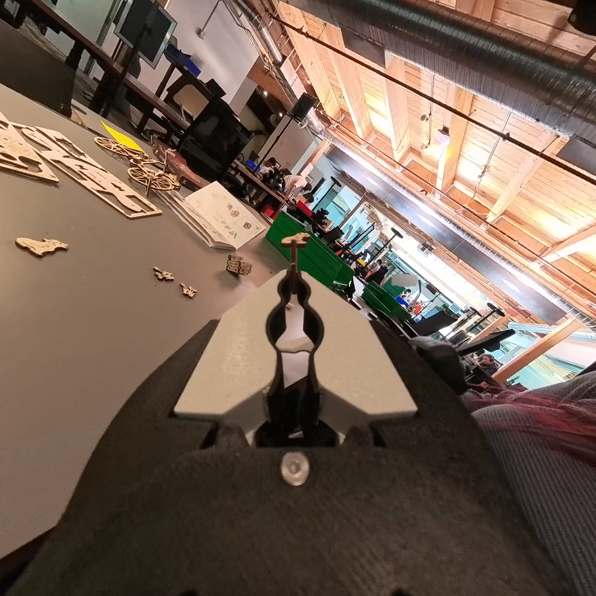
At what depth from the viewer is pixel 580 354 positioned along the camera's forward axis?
4.738 metres

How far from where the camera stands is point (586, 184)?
3154mm

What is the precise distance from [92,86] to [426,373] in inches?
247.51

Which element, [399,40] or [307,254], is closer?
[307,254]

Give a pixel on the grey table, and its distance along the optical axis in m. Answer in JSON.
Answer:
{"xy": [80, 322], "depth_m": 0.172}

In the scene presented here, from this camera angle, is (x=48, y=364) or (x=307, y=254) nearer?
(x=48, y=364)

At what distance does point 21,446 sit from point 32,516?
3.0 cm

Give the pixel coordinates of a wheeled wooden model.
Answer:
(145, 167)

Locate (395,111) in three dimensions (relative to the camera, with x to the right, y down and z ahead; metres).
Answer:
(1.756, -3.369, 4.527)

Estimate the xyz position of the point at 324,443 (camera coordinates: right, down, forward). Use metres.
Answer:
(0.025, 0.134, 0.230)

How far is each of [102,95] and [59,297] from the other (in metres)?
2.812

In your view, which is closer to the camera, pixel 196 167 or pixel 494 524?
pixel 494 524

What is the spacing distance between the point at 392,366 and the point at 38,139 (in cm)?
47.1

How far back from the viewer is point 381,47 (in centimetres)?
272.3

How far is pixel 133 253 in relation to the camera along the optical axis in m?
0.273

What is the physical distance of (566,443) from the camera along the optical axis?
0.192 metres

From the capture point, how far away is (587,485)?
0.167m

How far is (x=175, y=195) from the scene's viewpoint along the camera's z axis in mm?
468

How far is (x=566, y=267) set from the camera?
14.469 ft

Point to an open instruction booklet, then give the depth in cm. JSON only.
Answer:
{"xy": [222, 219], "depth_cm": 53.6}
